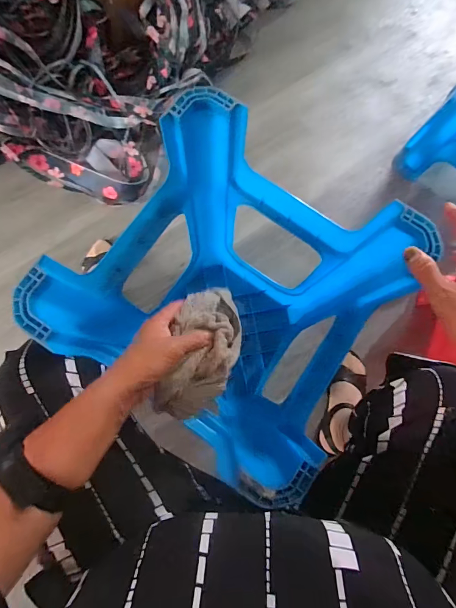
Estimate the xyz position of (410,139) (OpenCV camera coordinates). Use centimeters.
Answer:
(50.1, -45.1, 98.5)

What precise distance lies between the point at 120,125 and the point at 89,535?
0.808 m

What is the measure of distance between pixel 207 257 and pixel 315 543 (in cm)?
64.5

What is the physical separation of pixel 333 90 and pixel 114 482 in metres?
1.100

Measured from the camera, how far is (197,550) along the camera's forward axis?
26.0 centimetres

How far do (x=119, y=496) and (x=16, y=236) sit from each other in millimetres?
803

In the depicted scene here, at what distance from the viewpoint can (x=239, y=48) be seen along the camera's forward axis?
3.190 feet

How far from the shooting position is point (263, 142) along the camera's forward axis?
0.953 m

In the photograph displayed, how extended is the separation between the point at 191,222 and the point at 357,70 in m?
0.776

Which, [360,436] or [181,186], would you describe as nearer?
[360,436]

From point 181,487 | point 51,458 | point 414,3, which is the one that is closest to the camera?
point 51,458

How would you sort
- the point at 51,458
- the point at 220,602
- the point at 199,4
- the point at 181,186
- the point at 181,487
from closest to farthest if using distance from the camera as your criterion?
1. the point at 220,602
2. the point at 51,458
3. the point at 181,487
4. the point at 181,186
5. the point at 199,4

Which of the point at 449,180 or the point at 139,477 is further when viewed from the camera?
the point at 449,180

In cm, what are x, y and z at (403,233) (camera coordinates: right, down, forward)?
(22.6, -9.1, 46.2)

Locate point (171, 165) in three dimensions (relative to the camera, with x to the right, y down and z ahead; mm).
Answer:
(-85, -209, 541)

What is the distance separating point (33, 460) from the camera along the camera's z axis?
305mm

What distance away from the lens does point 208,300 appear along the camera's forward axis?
0.443 metres

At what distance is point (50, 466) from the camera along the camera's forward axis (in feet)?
1.017

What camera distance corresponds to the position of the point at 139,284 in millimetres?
938

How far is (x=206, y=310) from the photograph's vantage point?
0.425 metres

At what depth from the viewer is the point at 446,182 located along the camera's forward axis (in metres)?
0.928

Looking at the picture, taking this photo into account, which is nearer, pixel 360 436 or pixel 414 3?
pixel 360 436

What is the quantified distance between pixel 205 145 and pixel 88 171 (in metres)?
0.469
